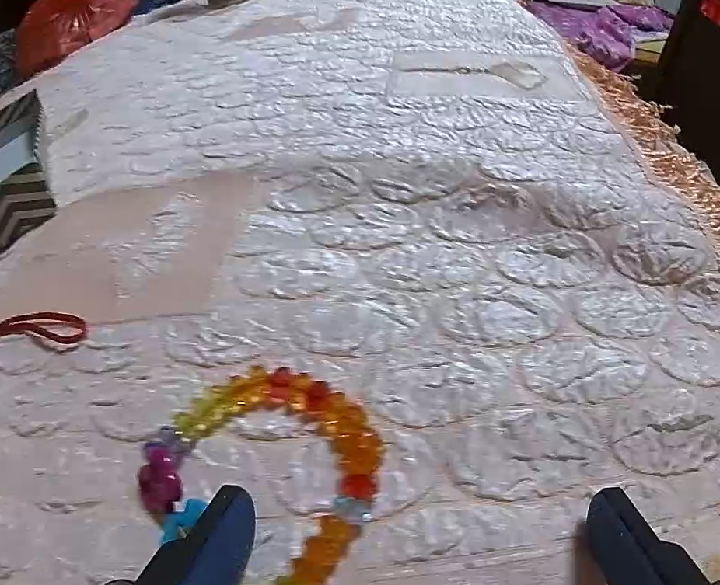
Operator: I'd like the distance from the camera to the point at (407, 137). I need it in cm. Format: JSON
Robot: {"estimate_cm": 24.5}
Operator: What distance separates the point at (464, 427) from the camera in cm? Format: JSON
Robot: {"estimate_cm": 12.7}
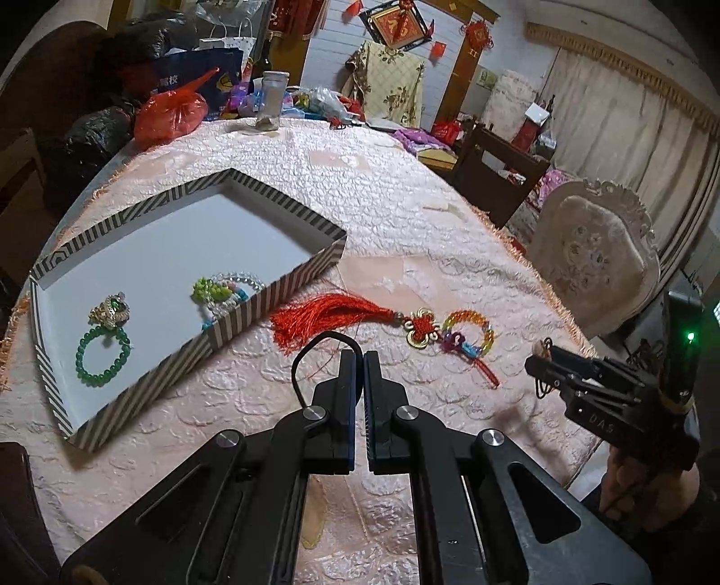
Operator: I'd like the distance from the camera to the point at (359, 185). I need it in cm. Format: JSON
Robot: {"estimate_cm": 48.9}
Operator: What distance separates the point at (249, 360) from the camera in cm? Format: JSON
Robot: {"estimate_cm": 21.0}
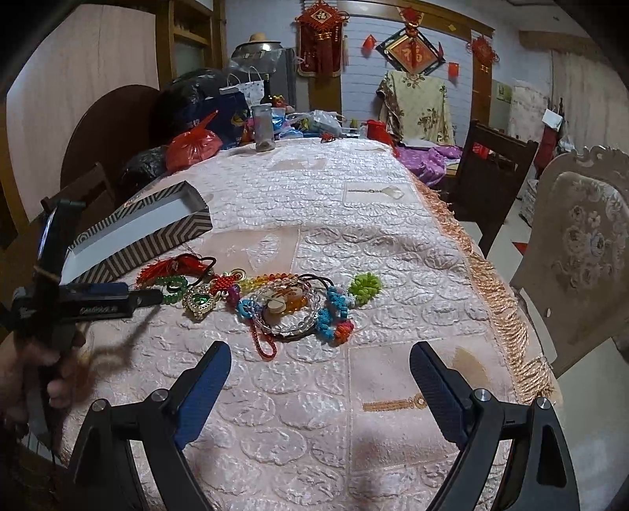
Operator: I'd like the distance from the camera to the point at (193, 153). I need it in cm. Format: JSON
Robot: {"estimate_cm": 69.8}
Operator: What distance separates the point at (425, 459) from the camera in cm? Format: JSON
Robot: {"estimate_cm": 11.3}
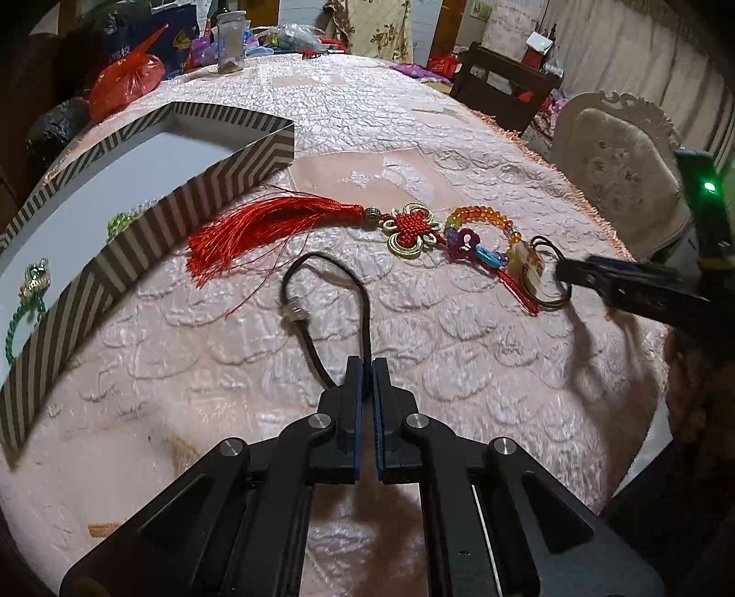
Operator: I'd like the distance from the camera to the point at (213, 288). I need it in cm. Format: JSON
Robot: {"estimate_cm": 14.1}
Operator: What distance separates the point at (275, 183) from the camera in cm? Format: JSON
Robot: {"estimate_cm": 19.8}
